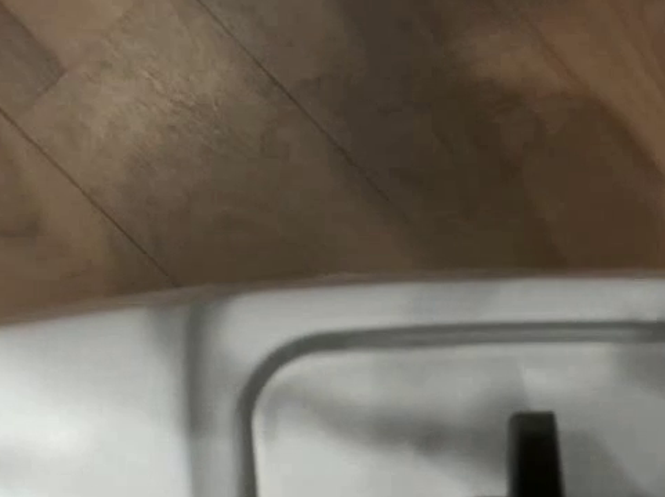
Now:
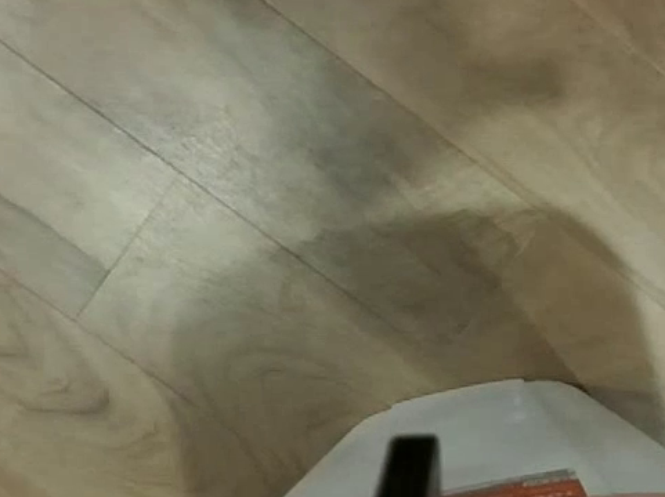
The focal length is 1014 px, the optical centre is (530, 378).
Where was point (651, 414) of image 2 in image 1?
hidden
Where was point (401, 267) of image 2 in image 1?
[409, 131]
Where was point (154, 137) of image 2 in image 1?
out of view
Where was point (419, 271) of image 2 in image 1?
[429, 140]
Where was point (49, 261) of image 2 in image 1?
out of view
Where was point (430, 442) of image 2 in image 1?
on the gripper
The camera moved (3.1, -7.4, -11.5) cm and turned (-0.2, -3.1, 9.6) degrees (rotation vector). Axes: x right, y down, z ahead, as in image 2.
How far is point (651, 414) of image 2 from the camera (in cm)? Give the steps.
Match in image 1: hidden, so can't triangulate
Depth by eye ≈ 88.1 cm
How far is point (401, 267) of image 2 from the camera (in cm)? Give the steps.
Match in image 1: (409, 131)
Lens distortion: small
With the camera's turn undone = (409, 131) rotated by (0.2, 3.1, -9.6) degrees = (425, 148)
Parallax in y = 148 − 267 = -119 px
Pixels from centre = 148 − 378 = -230 px
Depth = (focal length × move down − pixels from centre × move ahead) / parallax = (1014 × (-7.4) − (-230) × (-11.5)) / (-119) = (-7503.6 − 2645) / (-119) = -10148.6 / (-119) = 85.3 cm
